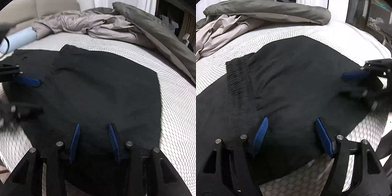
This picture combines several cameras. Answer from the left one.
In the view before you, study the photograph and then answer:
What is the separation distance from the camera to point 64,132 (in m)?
0.122

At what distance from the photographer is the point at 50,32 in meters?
0.585

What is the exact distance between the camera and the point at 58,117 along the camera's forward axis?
5.39 inches

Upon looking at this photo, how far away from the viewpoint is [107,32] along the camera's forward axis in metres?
0.449

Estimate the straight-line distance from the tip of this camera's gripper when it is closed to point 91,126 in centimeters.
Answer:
0.9

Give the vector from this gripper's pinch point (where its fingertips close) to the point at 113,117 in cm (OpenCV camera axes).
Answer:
(3.0, -1.2, 1.9)

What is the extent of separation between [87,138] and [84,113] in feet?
0.135

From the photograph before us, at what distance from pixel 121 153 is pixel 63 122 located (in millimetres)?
100

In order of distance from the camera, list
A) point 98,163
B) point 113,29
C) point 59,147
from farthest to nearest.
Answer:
point 113,29
point 98,163
point 59,147

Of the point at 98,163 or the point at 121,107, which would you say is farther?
the point at 121,107

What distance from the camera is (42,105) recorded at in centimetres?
14.4

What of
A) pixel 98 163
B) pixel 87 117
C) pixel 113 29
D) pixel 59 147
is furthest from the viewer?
pixel 113 29

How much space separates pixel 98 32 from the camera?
461mm

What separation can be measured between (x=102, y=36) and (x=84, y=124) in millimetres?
529

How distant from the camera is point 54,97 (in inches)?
6.18

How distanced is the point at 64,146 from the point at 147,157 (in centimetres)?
8.0

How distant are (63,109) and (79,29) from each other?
643 mm

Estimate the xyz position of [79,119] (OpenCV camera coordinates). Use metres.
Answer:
(-0.029, 0.034, 0.139)

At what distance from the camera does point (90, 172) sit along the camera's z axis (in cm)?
9.3

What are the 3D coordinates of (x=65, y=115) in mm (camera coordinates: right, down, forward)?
(-53, 29, 140)

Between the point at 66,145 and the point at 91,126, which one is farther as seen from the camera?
the point at 91,126

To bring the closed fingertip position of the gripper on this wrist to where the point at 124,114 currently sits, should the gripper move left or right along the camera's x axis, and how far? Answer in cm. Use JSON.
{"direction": "right", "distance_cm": 5.0}

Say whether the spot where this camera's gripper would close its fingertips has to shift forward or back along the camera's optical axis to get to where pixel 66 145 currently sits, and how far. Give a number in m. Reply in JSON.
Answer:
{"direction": "back", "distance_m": 0.047}

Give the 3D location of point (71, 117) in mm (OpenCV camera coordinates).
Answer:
(-42, 30, 140)

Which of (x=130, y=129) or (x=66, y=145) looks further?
(x=130, y=129)

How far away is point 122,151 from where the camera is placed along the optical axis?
0.232ft

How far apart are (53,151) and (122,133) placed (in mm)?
101
